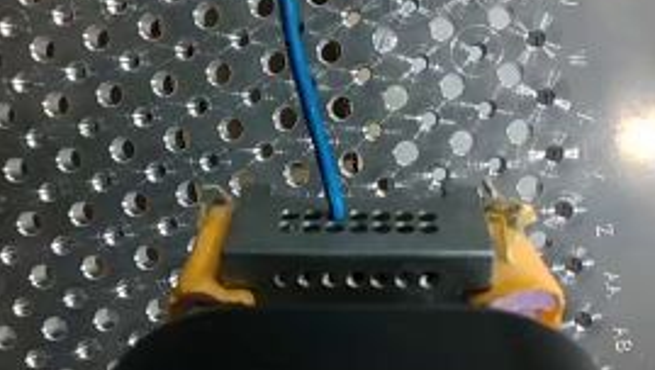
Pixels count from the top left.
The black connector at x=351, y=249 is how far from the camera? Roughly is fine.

5in

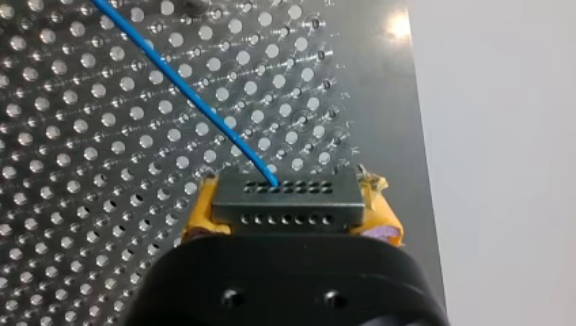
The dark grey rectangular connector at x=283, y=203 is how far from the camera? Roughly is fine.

5in

